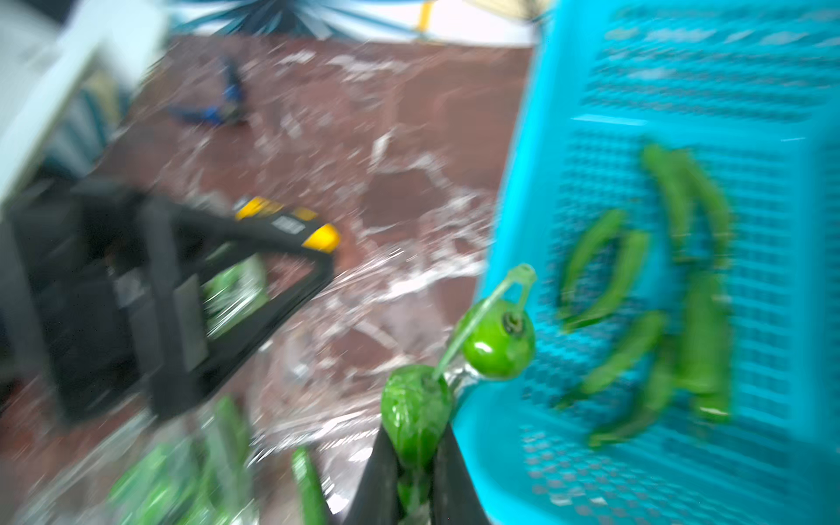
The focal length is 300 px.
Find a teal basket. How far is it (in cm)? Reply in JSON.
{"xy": [710, 77], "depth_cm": 25.1}
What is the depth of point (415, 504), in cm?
7.0
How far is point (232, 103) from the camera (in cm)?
40.9
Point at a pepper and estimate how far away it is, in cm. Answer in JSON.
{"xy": [637, 239], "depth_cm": 24.4}
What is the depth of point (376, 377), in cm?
27.4
